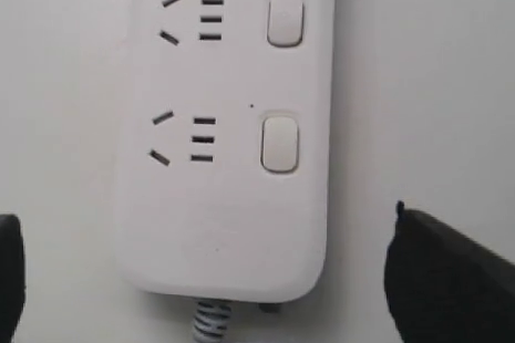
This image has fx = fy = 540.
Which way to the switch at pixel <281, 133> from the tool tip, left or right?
Right

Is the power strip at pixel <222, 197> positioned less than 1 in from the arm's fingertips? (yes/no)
No

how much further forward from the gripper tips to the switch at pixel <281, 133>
2.5 in

